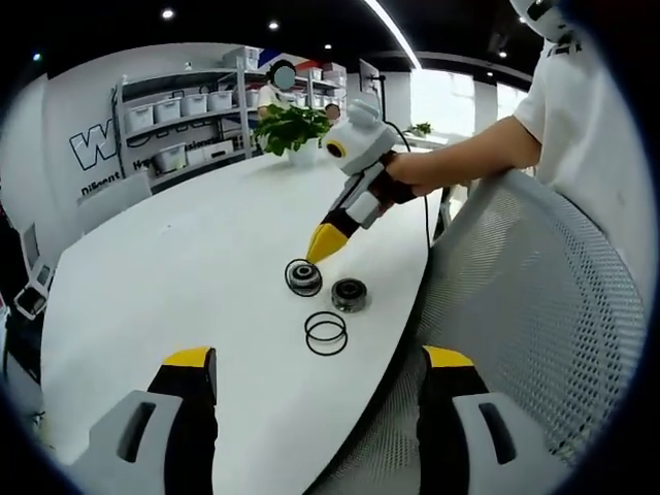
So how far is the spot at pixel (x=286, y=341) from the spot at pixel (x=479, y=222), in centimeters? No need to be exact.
Looks like 30 centimetres.
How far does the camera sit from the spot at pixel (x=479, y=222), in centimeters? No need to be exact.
26 centimetres.
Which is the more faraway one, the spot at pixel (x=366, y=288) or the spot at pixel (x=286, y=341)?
The spot at pixel (x=366, y=288) is deeper.
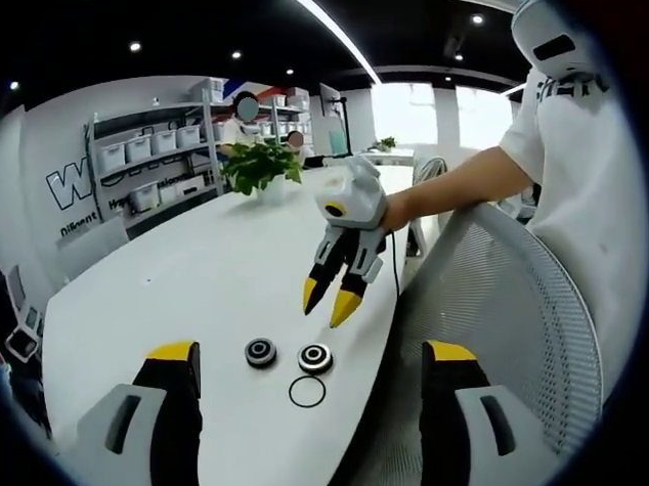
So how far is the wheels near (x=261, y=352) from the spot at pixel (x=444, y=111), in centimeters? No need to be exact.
Looks like 603 centimetres.
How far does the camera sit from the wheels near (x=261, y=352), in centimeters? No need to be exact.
25 centimetres.
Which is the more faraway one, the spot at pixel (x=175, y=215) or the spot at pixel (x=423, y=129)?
The spot at pixel (x=423, y=129) is deeper.
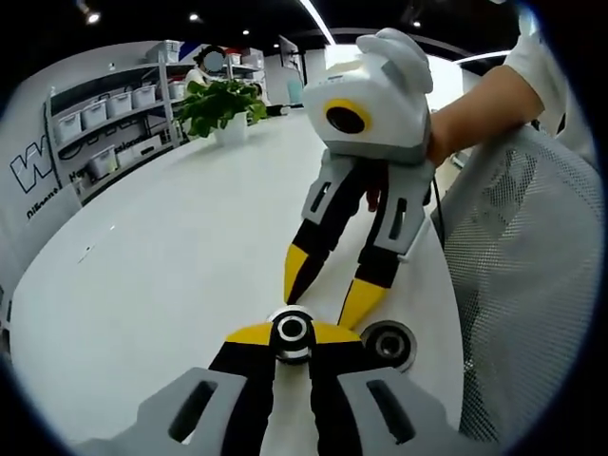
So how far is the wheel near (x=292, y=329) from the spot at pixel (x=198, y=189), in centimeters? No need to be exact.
Looks like 37 centimetres.
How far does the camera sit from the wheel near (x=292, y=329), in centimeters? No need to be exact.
12 centimetres.
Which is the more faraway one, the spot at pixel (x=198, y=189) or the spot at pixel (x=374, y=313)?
The spot at pixel (x=198, y=189) is deeper.
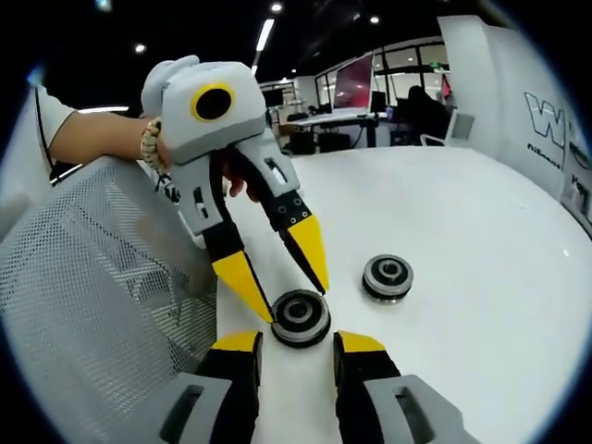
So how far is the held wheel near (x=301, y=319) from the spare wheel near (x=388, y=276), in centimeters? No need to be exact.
Looks like 7 centimetres.
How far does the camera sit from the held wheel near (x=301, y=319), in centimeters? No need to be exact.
12 centimetres.
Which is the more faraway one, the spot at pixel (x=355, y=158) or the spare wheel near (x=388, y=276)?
The spot at pixel (x=355, y=158) is deeper.
